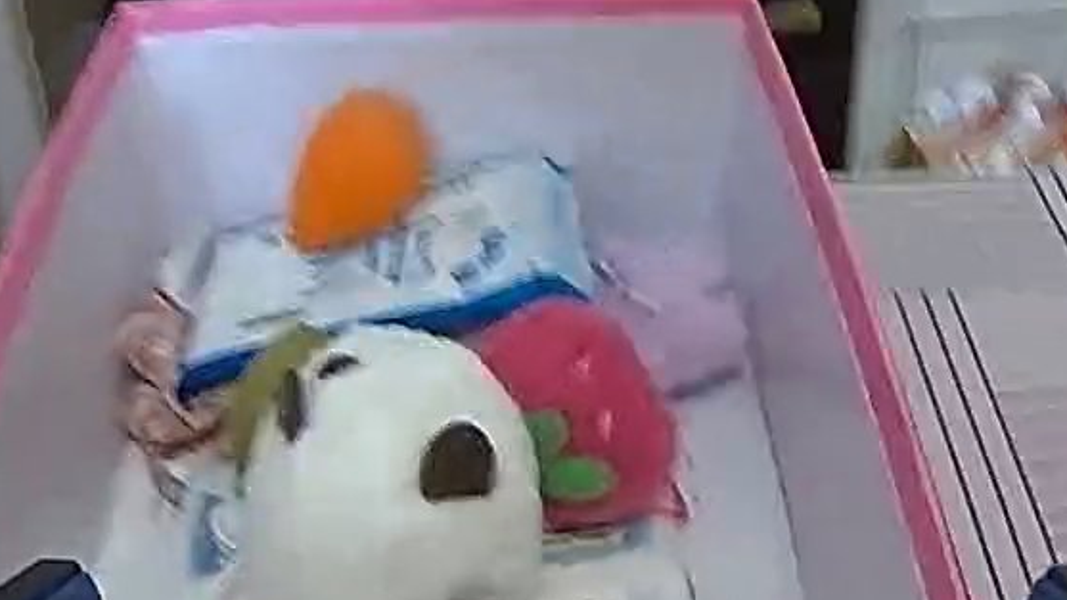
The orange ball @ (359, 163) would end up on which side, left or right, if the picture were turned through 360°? left
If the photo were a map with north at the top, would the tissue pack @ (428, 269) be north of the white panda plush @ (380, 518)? yes
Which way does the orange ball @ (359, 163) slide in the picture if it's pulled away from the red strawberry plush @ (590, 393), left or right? left
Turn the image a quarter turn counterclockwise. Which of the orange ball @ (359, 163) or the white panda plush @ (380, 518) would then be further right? the white panda plush
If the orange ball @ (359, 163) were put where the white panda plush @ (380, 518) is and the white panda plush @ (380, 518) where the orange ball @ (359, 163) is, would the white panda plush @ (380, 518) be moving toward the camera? no
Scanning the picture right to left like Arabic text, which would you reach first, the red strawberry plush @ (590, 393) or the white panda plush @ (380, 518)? the red strawberry plush
